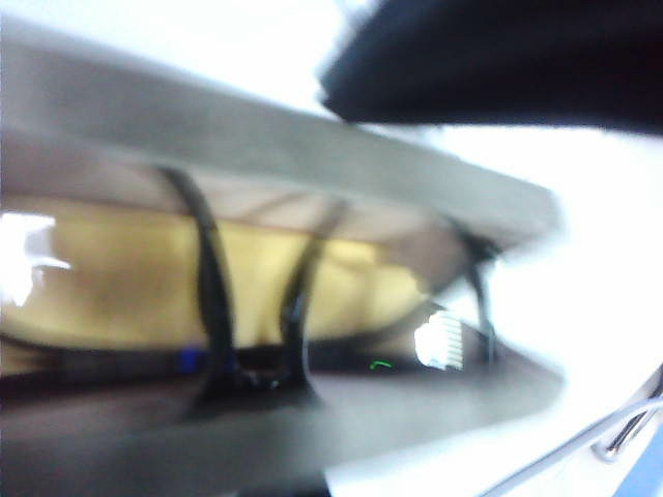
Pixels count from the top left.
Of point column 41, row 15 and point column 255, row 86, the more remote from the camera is point column 255, row 86.
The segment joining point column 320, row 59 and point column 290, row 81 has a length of 15 mm.
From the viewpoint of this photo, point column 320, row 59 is 158 mm away.
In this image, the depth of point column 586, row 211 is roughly 244 mm.
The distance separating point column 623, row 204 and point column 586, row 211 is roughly 38 mm.
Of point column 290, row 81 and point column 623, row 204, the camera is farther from point column 623, row 204.
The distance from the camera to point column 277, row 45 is 150 mm.
